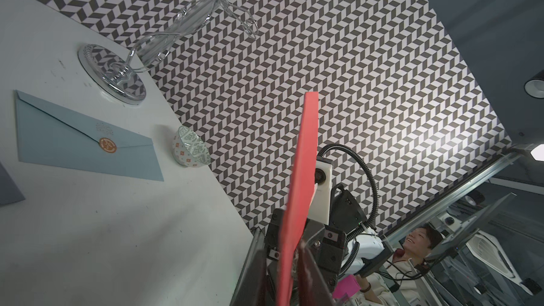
Q: How distant is the envelope located at x=61, y=138 from the gripper fingertips? Report lengths in metres.
A: 0.382
Q: In gripper-forward terms, how far away is the round brown wax seal located at x=108, y=144 from the tips? Report lengths in metres.
A: 0.261
Q: So is the round brown wax seal located at x=108, y=144 left of the fingers, or right of them?
A: left
